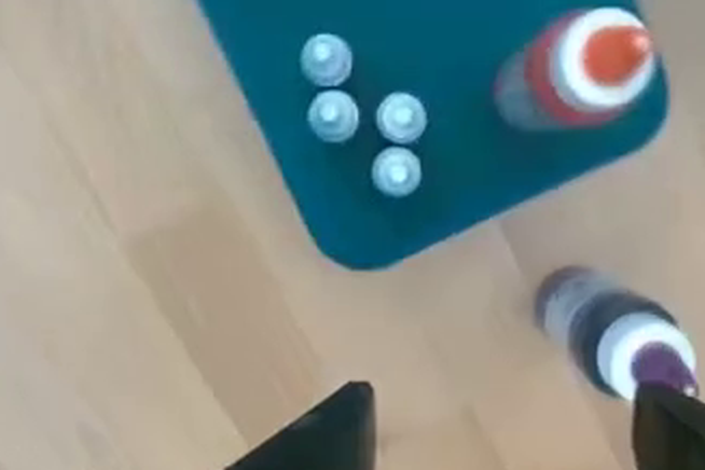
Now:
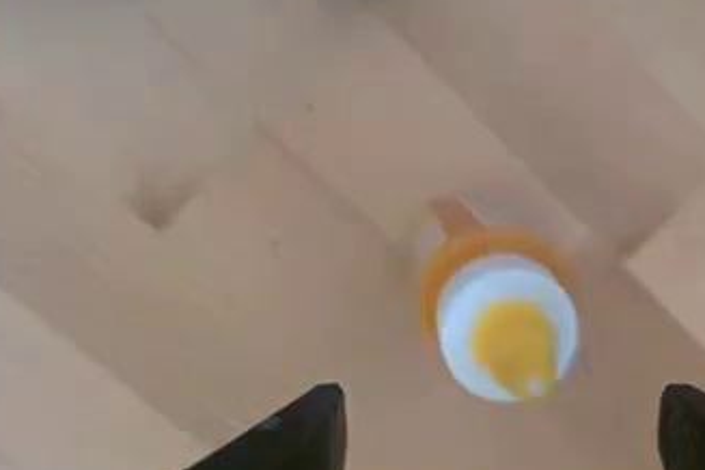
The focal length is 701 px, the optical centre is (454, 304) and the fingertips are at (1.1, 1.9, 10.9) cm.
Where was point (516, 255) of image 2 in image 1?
out of view
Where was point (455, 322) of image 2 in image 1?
out of view
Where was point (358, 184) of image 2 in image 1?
[516, 462]
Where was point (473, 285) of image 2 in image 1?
out of view
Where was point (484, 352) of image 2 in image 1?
out of view
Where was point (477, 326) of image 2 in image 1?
out of view
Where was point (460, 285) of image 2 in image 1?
out of view
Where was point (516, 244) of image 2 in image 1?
out of view
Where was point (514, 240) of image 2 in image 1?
out of view
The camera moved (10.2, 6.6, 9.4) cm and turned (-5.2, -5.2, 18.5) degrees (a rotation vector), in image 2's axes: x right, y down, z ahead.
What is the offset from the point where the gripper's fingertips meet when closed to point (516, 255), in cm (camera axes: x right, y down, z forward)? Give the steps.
Match in image 1: out of view, so can't triangulate
Depth by eye ≈ 14.7 cm
Right of the camera = (x - centre x) * depth / focal length = (516 - 454) * 14.7 / 701 = 1.3 cm
Down from the camera = (y - centre y) * depth / focal length = (255 - 304) * 14.7 / 701 = -1.0 cm
From the fingertips = (right, down, depth) - fingertips = (1.3, -1.0, 14.7) - (1.1, 1.9, 10.9) = (0.2, -2.9, 3.8) cm
Would the fingertips close on that exact spot? no
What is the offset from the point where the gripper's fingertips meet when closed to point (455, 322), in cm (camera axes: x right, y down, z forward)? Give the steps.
Match in image 1: out of view, so can't triangulate
Depth by eye ≈ 14.0 cm
Right of the camera = (x - centre x) * depth / focal length = (455 - 454) * 14.0 / 701 = 0.0 cm
Down from the camera = (y - centre y) * depth / focal length = (322 - 304) * 14.0 / 701 = 0.4 cm
From the fingertips = (right, down, depth) - fingertips = (0.0, 0.4, 14.0) - (1.1, 1.9, 10.9) = (-1.1, -1.5, 3.1) cm
Would the fingertips close on that exact spot? no
